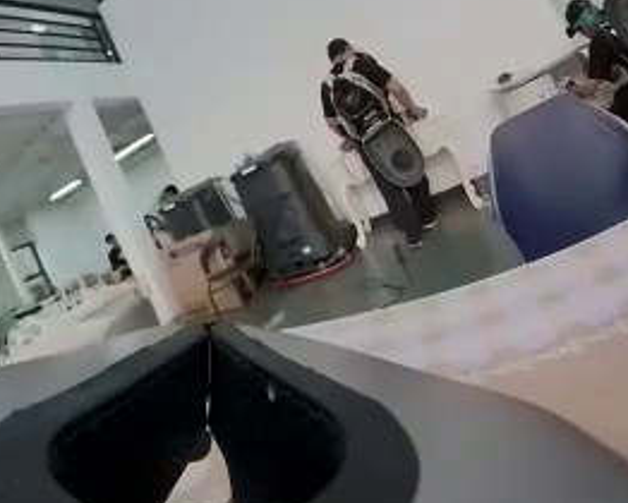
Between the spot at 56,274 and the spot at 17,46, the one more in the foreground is the spot at 17,46.
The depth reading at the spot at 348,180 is 2.77 m.
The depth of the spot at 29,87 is 2.00 m.
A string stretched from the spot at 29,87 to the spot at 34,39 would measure 0.83 m.
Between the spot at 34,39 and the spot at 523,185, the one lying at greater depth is the spot at 34,39.
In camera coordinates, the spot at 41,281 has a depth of 5.55 m.
